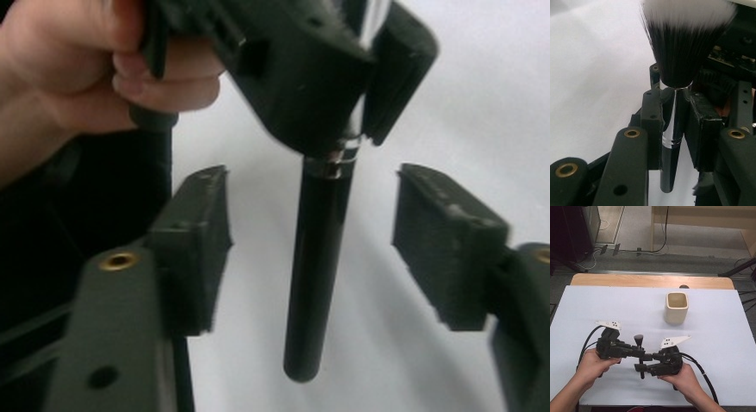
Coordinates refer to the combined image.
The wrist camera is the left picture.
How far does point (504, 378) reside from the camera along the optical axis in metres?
0.071

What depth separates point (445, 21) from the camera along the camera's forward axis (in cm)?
26.4

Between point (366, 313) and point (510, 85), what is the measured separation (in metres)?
0.146

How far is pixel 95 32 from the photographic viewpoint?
138 millimetres

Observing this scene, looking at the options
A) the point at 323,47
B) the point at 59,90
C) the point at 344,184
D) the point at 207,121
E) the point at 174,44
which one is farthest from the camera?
the point at 207,121

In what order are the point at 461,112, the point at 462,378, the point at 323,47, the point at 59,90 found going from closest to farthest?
the point at 323,47, the point at 462,378, the point at 59,90, the point at 461,112

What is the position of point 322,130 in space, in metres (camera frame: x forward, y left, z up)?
(0.070, -0.009, 0.014)

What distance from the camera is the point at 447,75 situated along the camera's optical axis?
0.750ft

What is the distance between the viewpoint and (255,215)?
0.813 feet

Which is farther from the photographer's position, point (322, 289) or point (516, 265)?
point (322, 289)

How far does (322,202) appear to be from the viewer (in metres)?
0.089

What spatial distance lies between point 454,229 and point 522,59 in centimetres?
18.6

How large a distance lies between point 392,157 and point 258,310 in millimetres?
114

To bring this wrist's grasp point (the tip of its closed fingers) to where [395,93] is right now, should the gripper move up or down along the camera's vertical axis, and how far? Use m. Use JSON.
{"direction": "up", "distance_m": 0.029}

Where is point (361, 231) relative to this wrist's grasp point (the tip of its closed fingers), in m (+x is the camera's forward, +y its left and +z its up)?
(0.080, -0.033, -0.006)

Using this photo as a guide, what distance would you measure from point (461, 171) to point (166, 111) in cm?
14.5

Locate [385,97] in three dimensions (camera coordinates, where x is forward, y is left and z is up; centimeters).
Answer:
(7.5, -2.3, 2.2)

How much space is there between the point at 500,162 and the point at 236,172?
183mm

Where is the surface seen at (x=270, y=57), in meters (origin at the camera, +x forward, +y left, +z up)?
(0.071, 0.001, 0.028)

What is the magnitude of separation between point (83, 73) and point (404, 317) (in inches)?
6.93

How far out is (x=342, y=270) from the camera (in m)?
0.184

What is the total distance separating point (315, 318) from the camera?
9.4cm

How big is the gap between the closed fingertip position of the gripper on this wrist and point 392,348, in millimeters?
72

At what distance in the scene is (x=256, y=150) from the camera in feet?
0.970

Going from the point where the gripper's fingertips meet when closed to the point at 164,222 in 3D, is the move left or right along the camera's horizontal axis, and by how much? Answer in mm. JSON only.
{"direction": "left", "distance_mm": 35}

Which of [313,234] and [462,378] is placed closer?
[313,234]
